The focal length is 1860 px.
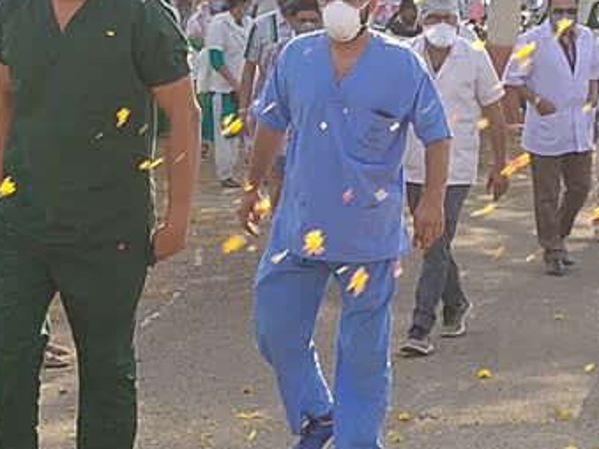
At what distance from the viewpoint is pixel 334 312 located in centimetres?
1108

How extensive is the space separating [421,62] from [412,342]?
289cm

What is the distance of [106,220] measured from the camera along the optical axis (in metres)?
6.14

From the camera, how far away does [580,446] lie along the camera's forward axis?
760 centimetres

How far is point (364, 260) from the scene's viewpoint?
6.86 m

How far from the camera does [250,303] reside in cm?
1138

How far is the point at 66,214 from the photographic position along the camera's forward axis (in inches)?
240

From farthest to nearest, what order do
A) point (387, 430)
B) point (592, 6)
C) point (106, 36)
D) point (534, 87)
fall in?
point (592, 6)
point (534, 87)
point (387, 430)
point (106, 36)

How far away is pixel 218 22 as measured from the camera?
58.7 ft

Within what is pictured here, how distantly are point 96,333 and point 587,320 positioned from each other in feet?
16.2

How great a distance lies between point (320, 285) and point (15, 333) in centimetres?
132

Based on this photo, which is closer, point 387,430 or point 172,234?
point 172,234

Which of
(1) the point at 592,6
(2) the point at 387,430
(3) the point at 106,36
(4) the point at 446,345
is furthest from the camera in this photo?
(1) the point at 592,6

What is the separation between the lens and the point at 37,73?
6085 mm

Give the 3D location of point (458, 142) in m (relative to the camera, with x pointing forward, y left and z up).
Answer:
(10.08, -0.86, 0.45)

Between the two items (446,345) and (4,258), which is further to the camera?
(446,345)

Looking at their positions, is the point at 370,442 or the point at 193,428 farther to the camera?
the point at 193,428

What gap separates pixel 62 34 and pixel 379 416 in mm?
1885

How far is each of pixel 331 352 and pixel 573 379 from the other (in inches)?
54.7

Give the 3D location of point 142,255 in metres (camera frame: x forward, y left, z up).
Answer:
(6.27, 0.53, -0.10)

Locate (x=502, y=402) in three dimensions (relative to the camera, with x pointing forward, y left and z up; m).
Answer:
(8.57, -0.93, -0.81)

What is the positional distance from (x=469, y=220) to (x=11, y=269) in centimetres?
918

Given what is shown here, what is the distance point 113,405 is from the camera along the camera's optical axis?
20.7ft
